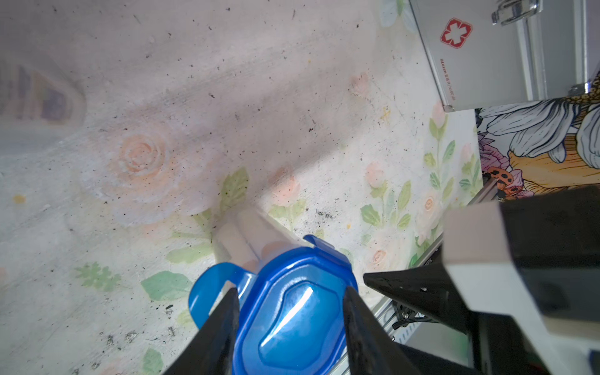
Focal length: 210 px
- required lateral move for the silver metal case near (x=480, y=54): right
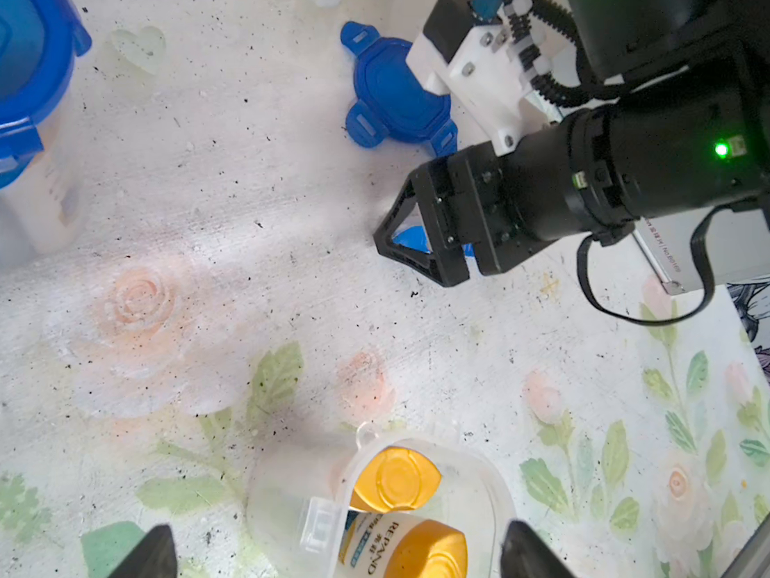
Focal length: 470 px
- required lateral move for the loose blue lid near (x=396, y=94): right
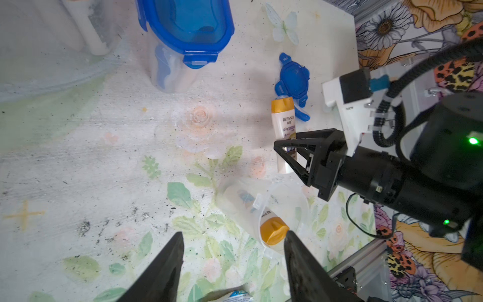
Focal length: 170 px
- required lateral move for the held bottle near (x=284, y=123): right
